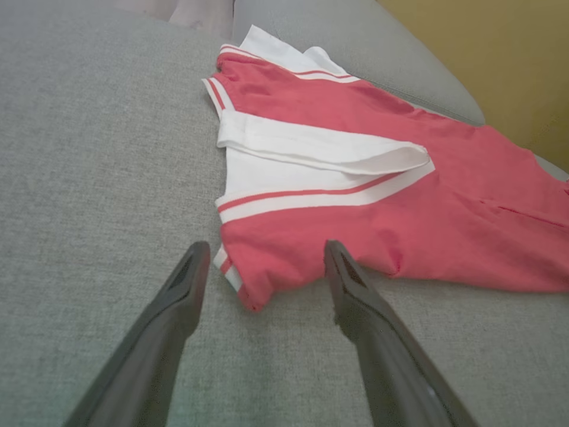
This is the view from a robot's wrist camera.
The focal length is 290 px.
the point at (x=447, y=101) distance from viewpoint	63.0 cm
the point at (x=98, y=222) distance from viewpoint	12.5 cm
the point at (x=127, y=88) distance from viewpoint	18.9 cm
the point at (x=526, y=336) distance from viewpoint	18.8 cm
